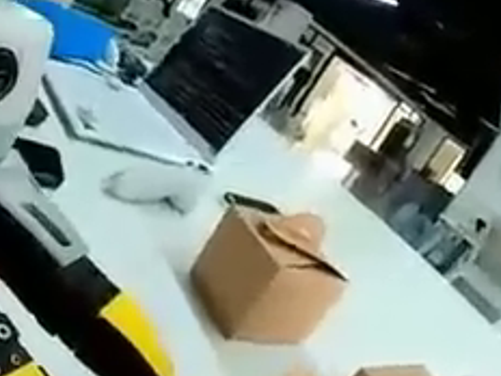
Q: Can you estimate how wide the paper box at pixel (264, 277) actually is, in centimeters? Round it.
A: 14cm
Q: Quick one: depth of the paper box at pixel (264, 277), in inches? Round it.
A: 14in
